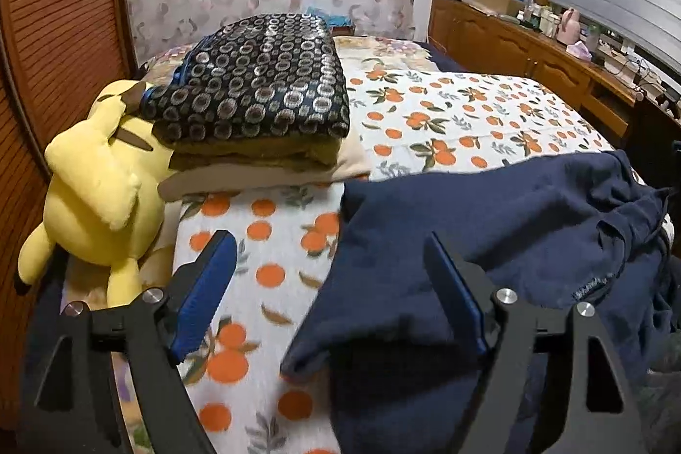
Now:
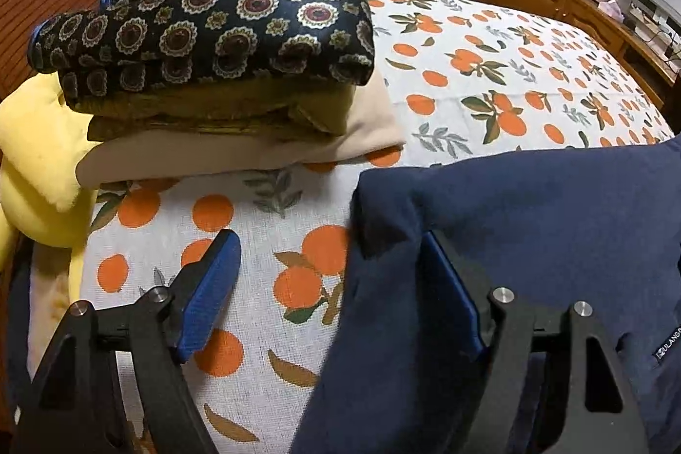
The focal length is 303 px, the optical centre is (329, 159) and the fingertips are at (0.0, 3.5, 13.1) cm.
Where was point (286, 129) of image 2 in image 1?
[303, 163]
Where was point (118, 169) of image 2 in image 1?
[198, 185]
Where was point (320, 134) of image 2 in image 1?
[322, 166]
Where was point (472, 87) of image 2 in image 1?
[419, 137]
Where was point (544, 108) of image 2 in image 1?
[474, 146]
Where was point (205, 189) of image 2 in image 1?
[258, 196]
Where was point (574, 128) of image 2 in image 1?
[499, 157]
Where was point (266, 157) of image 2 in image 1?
[293, 178]
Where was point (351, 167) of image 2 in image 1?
[340, 183]
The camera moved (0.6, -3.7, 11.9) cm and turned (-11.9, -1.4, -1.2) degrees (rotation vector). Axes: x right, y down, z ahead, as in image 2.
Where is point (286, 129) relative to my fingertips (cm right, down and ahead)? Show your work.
Match in image 1: (303, 163)
Lens distortion: small
With the camera's turn undone = (303, 163) rotated by (11.9, 1.4, 1.2) degrees = (311, 99)
Shift in y = 99 - 129 = -30 px
Pixels from centre = 99 - 159 = -60 px
Depth = (focal length * move down - pixels from centre * move ahead) / shift = (303 * (-3.7) - (-60) * 11.9) / (-30) = (-1121.1 - (-714)) / (-30) = -407.1 / (-30) = 13.6 cm
Right of the camera = (x - centre x) * depth / focal length = (286 - 329) * 13.6 / 303 = -1.9 cm
Down from the camera = (y - centre y) * depth / focal length = (129 - 159) * 13.6 / 303 = -1.3 cm
Offset = (right, down, depth) - fingertips = (-1.9, -1.3, 13.6) - (0.0, 3.5, 13.1) = (-1.9, -4.8, 0.5) cm
Would the fingertips close on that exact spot? no
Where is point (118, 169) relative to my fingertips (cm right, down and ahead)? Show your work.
Match in image 1: (198, 185)
Lens distortion: too large to triangulate
Depth by eye ≈ 13.6 cm
Right of the camera ≈ -11.6 cm
Down from the camera ≈ 0.6 cm
Offset = (right, down, depth) - fingertips = (-11.6, 0.6, 13.6) - (0.0, 3.5, 13.1) = (-11.6, -2.9, 0.5) cm
Would the fingertips close on that exact spot? no
